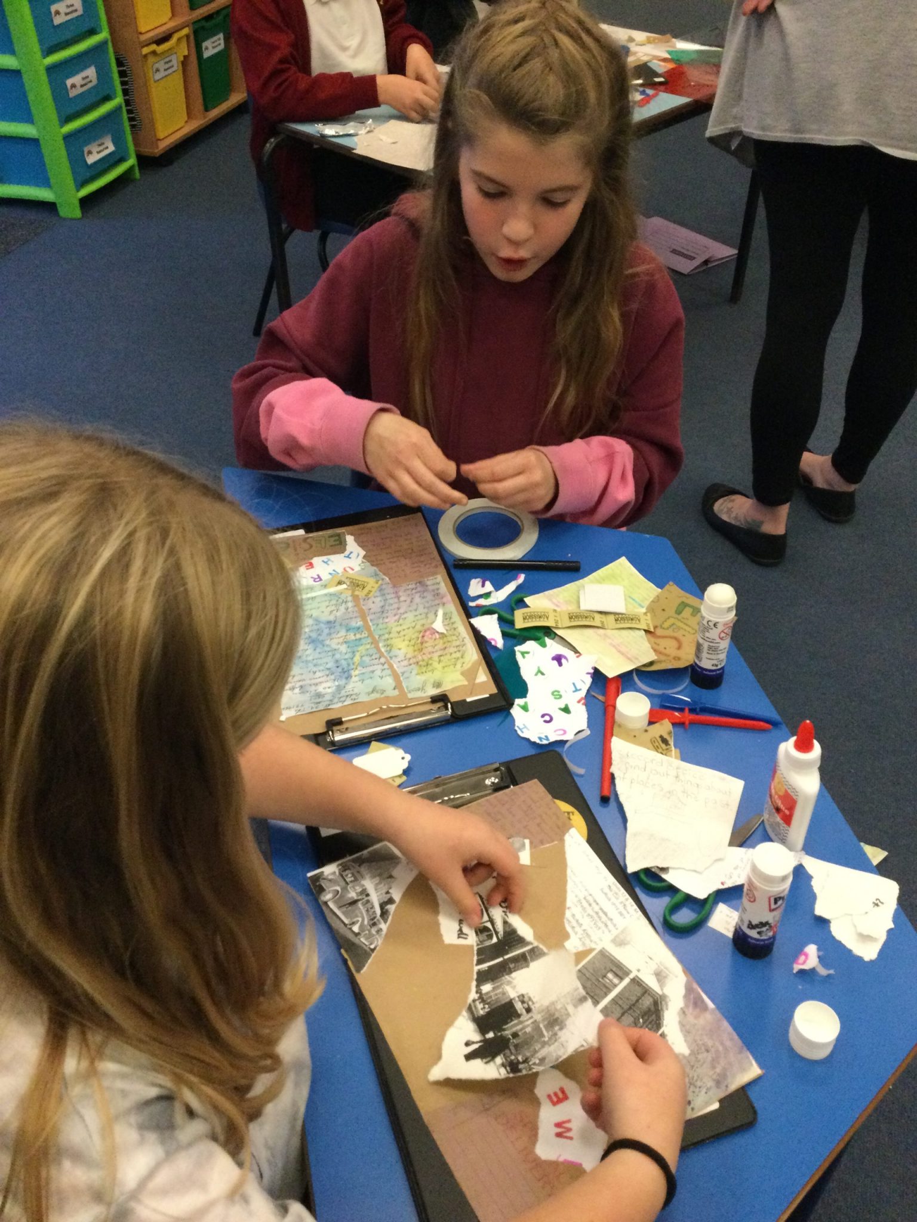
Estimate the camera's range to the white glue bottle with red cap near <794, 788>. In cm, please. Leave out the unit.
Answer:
117.3
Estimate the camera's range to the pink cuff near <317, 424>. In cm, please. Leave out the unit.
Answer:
157.5
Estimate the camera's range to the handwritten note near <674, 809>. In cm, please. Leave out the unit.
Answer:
122.8
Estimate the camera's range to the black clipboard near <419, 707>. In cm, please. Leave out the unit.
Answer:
132.2
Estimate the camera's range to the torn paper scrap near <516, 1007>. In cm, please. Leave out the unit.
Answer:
108.4
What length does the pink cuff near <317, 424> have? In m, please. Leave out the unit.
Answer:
0.164
